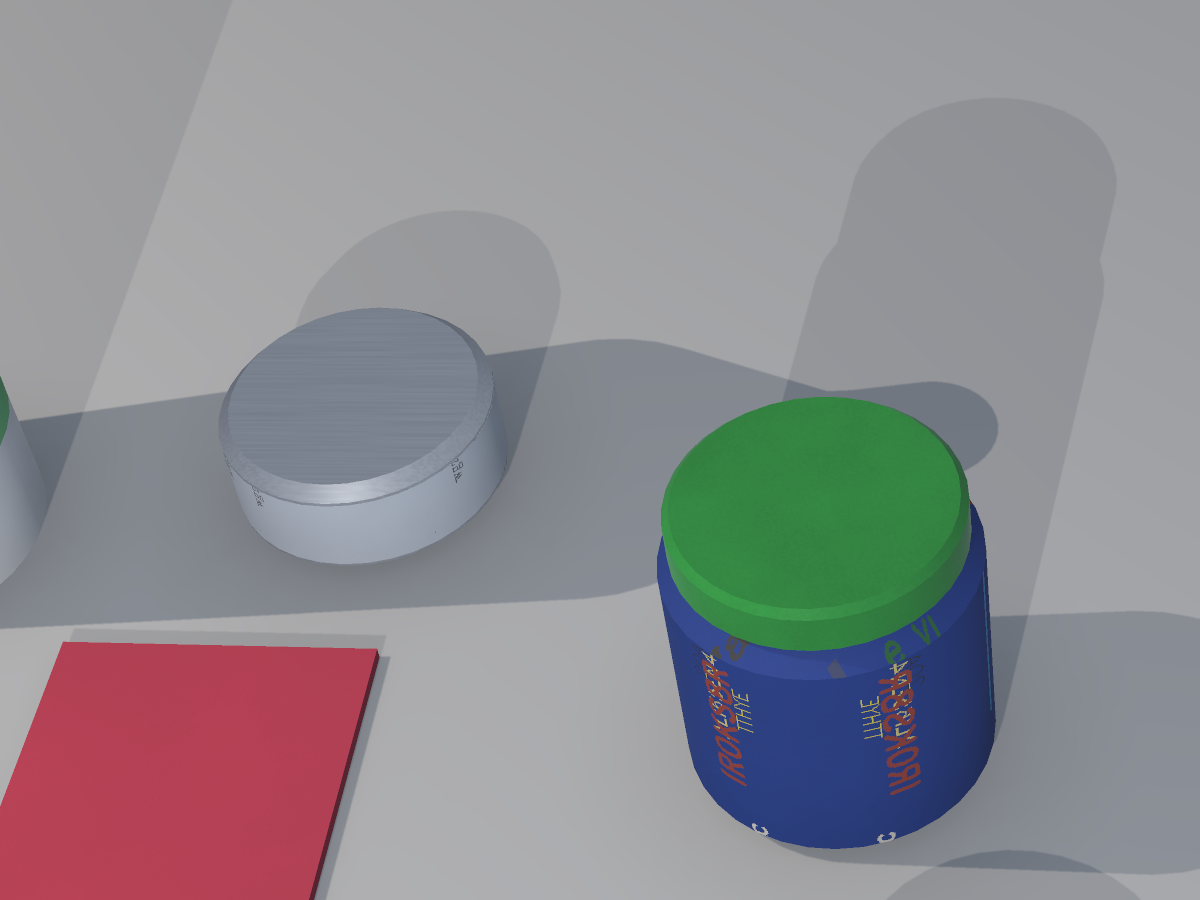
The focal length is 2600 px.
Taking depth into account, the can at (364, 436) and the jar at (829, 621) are 0.202 m apart.
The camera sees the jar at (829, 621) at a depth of 0.621 m.
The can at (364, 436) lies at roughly 0.773 m from the camera.
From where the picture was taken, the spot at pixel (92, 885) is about 0.708 m away.
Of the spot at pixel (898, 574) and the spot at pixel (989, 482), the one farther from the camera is the spot at pixel (989, 482).
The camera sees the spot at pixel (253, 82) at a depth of 0.970 m.
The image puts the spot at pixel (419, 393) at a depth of 0.783 m.
